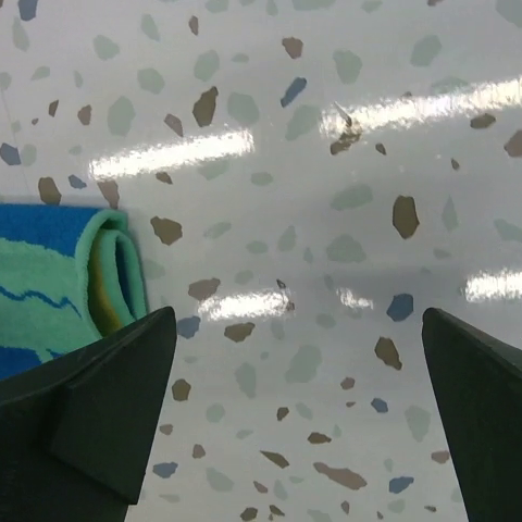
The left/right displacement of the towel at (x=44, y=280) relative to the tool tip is 142 mm left.
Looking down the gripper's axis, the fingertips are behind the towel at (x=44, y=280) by 63 mm.
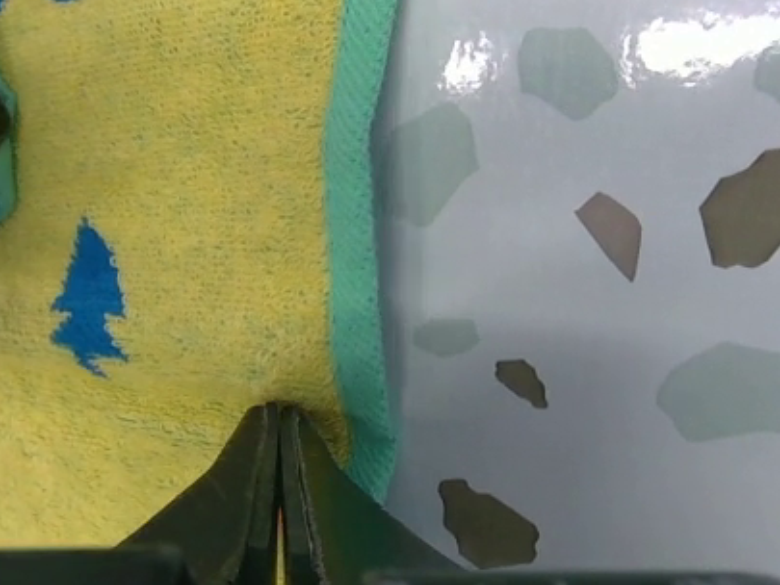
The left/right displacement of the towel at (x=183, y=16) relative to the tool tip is 18 mm left.
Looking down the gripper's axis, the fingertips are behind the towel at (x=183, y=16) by 55 mm.
